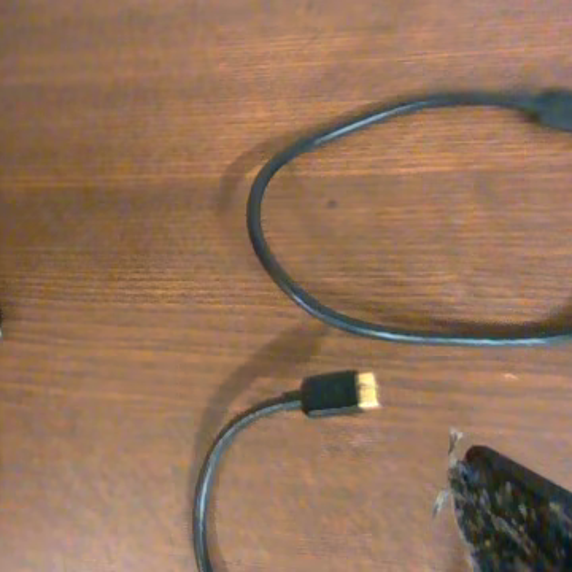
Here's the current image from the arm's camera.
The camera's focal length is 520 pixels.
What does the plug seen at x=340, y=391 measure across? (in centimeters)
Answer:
1.6
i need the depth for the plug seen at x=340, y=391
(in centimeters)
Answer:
19.7
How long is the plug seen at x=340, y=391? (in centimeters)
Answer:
3.0
